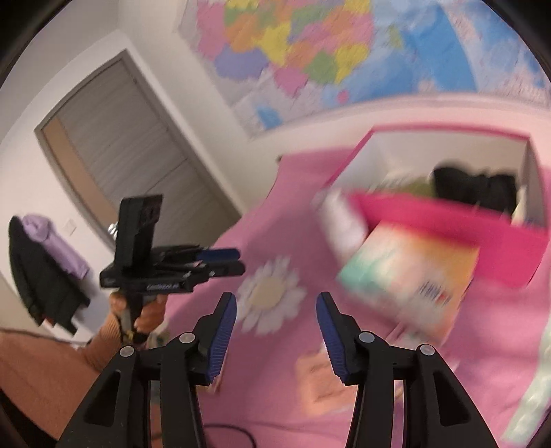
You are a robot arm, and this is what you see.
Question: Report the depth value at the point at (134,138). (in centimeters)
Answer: around 112.9 centimeters

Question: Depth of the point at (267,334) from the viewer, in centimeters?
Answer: around 26.1 centimeters

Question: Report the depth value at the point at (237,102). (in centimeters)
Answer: around 67.1 centimeters

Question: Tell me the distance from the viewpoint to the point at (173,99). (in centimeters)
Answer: around 113.2 centimeters

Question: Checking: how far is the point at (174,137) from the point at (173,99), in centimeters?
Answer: around 27.5 centimeters

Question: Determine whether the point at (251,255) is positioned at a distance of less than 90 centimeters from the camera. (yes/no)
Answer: yes

